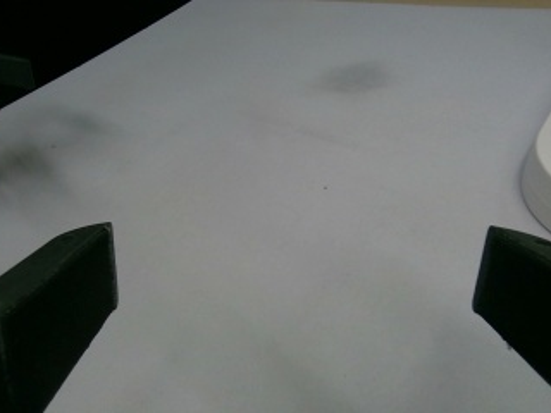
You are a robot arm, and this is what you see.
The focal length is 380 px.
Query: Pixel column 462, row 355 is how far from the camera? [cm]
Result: 16.4
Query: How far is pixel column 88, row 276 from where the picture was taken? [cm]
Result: 7.5
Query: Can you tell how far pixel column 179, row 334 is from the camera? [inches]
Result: 7.9
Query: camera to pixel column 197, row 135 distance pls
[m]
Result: 0.334
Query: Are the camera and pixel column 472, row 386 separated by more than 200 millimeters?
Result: No
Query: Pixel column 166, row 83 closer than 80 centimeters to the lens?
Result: Yes
